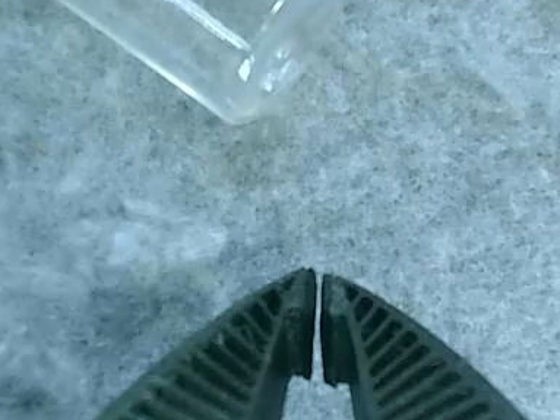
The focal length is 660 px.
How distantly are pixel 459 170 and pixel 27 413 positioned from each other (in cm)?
10.4

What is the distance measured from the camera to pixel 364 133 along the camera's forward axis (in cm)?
15.0

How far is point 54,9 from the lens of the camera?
156 mm

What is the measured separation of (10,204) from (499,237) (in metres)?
0.107

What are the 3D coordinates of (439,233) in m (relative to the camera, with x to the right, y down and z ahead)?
(0.036, 0.005, 0.145)

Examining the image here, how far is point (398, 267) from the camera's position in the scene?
5.70 inches

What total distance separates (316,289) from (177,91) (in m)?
0.055

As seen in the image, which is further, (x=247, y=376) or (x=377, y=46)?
(x=377, y=46)

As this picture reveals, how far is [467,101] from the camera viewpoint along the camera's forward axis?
14.9cm

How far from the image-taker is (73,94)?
15.3 centimetres

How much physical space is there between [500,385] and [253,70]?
0.292 feet

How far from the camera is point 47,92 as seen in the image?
0.153 meters

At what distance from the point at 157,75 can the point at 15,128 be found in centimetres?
3.2

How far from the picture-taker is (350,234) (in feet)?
0.480

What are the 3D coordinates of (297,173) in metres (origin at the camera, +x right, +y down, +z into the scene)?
(0.004, -0.008, 0.149)

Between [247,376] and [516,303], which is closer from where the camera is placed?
[247,376]

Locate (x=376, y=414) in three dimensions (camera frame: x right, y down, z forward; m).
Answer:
(0.013, 0.028, 0.093)

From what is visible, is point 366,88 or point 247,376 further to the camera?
point 366,88

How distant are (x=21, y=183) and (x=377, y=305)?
0.274 ft

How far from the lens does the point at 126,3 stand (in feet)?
0.510

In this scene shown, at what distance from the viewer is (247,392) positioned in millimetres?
99
